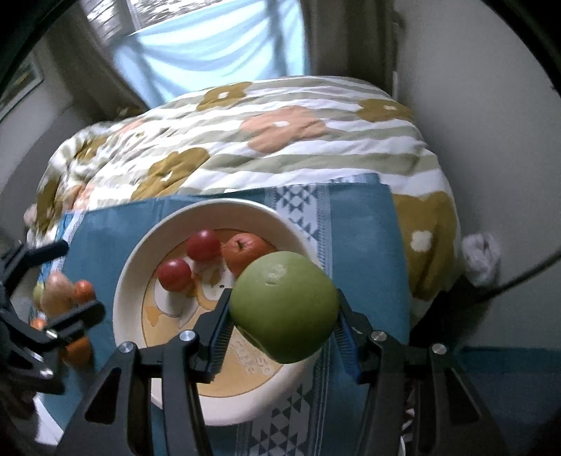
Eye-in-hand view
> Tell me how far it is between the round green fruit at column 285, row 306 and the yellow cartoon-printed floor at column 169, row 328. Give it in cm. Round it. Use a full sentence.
The round green fruit at column 285, row 306 and the yellow cartoon-printed floor at column 169, row 328 are 15 centimeters apart.
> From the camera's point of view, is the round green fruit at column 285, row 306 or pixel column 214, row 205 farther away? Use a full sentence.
Of pixel column 214, row 205 and the round green fruit at column 285, row 306, the one sitting further away is pixel column 214, row 205.
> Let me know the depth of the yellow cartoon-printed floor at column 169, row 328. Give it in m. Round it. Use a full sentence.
The yellow cartoon-printed floor at column 169, row 328 has a depth from the camera of 0.17 meters.
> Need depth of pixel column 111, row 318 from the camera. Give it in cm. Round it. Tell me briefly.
Pixel column 111, row 318 sits 19 centimeters from the camera.
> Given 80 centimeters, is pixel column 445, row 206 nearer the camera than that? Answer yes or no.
Yes
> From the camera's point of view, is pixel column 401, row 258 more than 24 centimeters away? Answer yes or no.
No
